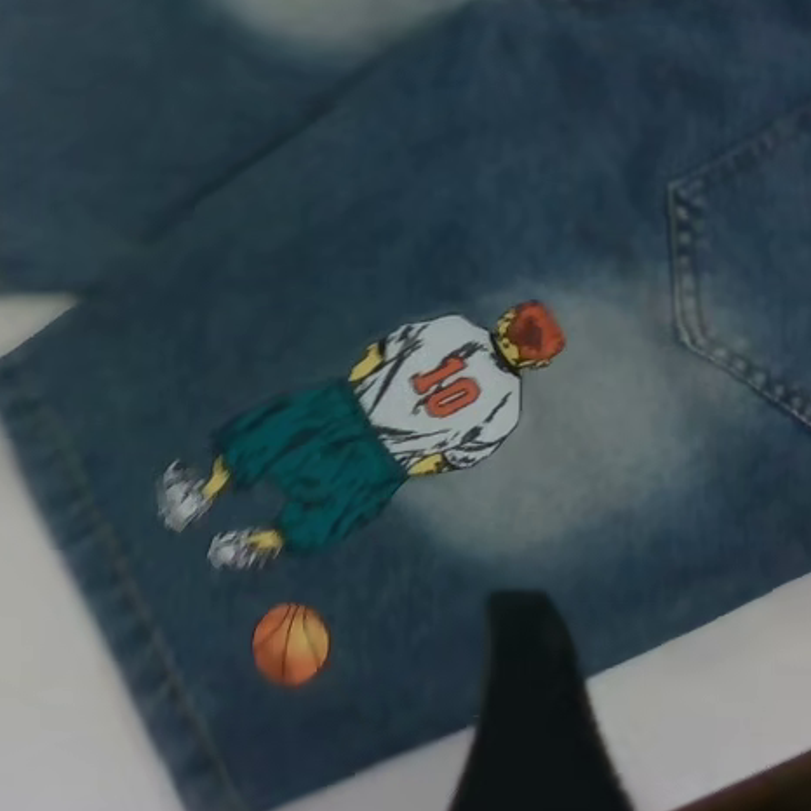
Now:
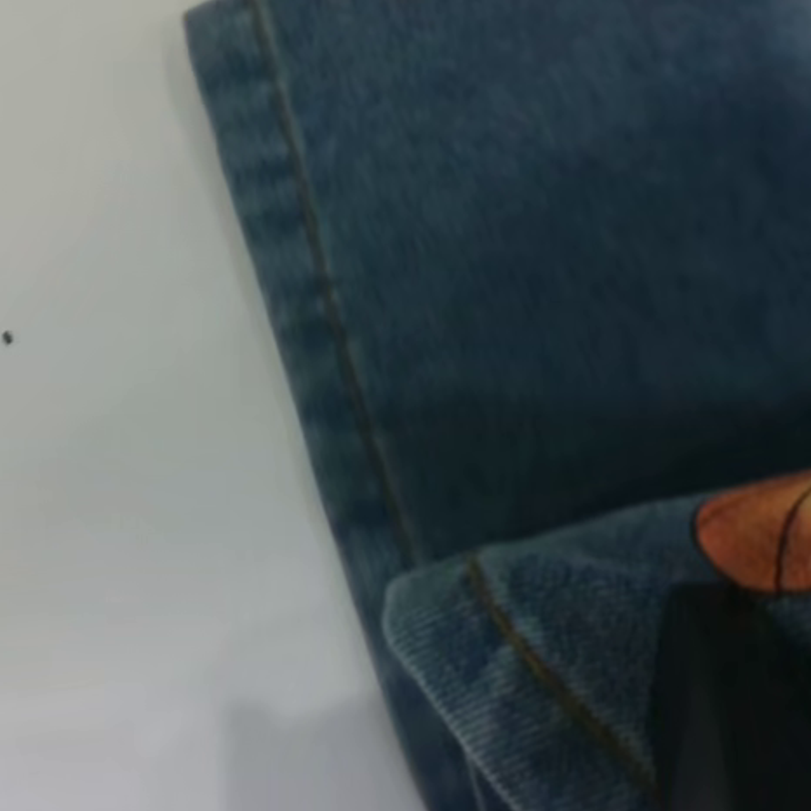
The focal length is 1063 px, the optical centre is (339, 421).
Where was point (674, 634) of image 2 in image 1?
on the gripper
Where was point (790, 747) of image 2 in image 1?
on the gripper
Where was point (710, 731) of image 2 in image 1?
on the gripper
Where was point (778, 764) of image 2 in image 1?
on the gripper
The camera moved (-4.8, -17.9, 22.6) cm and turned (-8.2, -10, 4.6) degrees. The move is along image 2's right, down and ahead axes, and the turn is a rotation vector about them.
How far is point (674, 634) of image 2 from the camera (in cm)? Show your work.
In image 1: it moves with the camera, so can't triangulate
Estimated depth ≈ 11.4 cm
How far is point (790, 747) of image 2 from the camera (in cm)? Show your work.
In image 1: it moves with the camera, so can't triangulate
Estimated depth ≈ 9.2 cm
